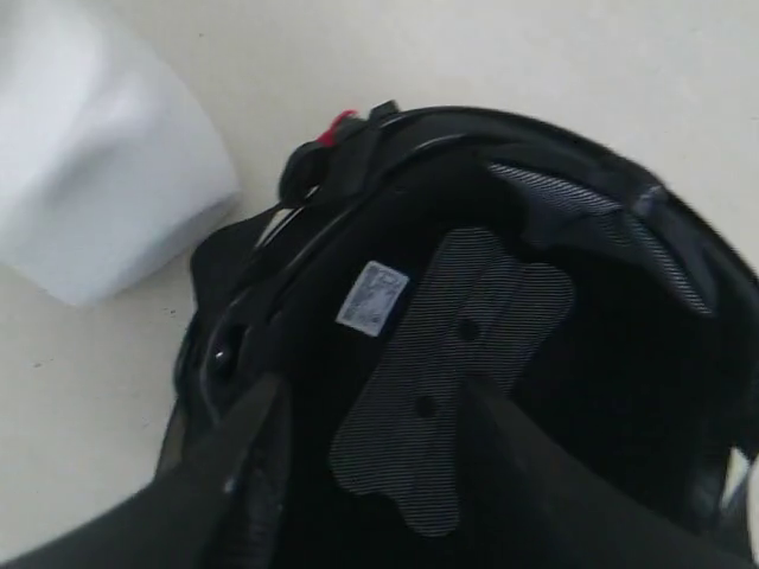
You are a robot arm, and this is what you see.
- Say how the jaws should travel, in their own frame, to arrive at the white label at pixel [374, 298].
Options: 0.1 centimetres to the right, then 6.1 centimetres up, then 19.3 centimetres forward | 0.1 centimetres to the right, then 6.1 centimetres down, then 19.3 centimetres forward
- 0.1 centimetres to the right, then 6.1 centimetres down, then 19.3 centimetres forward
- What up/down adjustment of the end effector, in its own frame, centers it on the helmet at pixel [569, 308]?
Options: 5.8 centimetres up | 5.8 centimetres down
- 5.8 centimetres down
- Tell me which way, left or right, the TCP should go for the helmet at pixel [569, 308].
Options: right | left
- right
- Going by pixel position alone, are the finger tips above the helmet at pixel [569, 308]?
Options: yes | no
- no
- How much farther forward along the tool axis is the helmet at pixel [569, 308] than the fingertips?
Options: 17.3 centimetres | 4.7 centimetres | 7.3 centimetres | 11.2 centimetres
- 17.3 centimetres
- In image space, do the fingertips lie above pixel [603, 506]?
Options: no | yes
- yes
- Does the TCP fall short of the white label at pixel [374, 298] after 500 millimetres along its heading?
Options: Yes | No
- No
